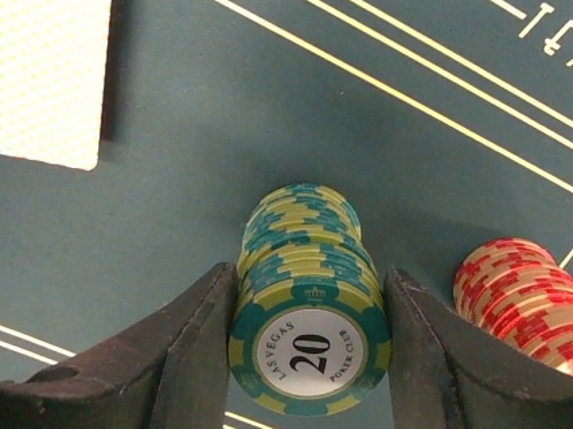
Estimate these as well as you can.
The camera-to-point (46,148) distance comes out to 165 millimetres.
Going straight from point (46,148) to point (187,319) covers 93 millimetres.
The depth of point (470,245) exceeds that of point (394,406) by 70 millimetres.
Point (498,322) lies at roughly 161 millimetres from the camera.
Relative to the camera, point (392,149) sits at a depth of 180 millimetres.
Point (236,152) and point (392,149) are 53 millimetres apart.
